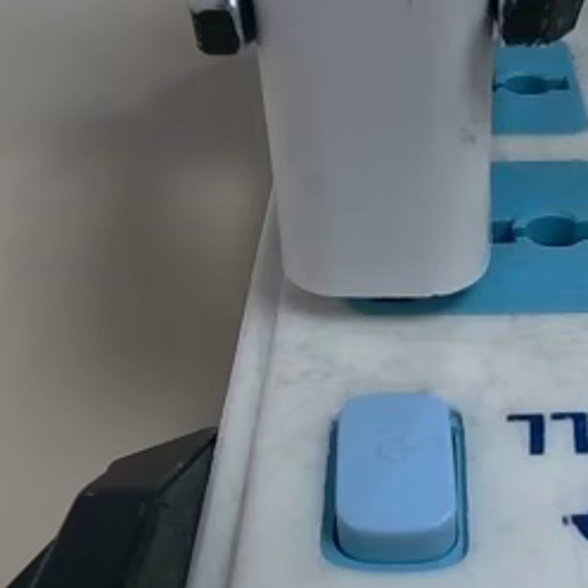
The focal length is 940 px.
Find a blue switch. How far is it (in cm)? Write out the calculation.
Pixel: (394, 480)
Edge pixels: (333, 478), (458, 478)
Span in the image = 458 - 333 = 125 px
Actual span: about 1.1 cm
Depth = focal length * actual span / span in the image = 940 * 1.1 / 125 = 8.3 cm
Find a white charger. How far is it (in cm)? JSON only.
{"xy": [366, 58], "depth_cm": 8.3}
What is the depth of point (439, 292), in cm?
10.2
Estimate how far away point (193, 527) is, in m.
0.087
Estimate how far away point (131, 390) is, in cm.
13.9
